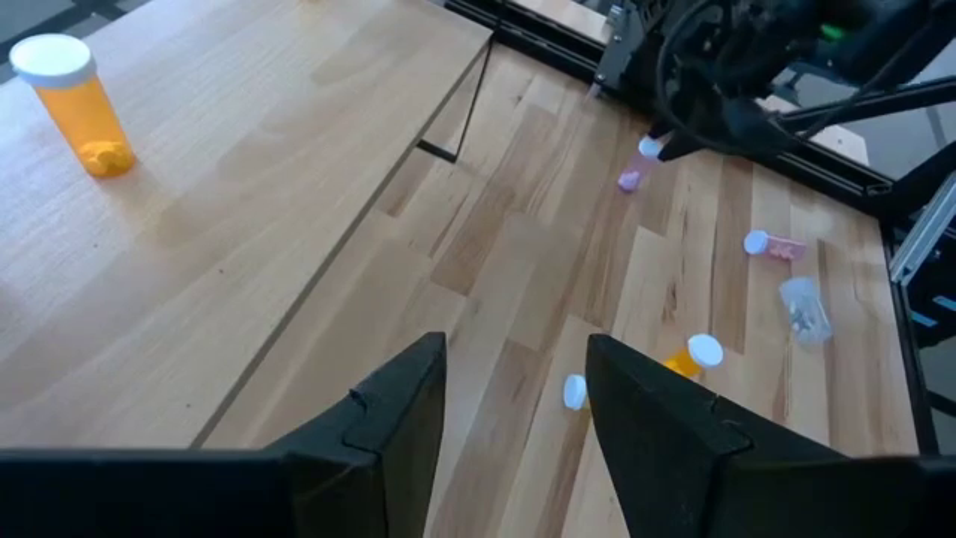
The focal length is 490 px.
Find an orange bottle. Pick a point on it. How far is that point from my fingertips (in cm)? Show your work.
Where the fingertips would meet: at (525, 357), depth: about 11.0 cm
Orange bottle: at (82, 105), depth: about 20.6 cm
Ahead = object depth - fingertip depth = 20.6 - 11.0 = 9.6 cm
Right of the fingertips: about -18.1 cm
Down from the fingertips: about -9.1 cm
Straight-line distance = sqrt(ahead^2 + right^2 + down^2) = sqrt(9.6^2 + (-18.1)^2 + (-9.1)^2) = 22.4 cm
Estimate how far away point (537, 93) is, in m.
0.607
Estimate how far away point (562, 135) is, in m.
0.576
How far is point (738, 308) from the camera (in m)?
0.499
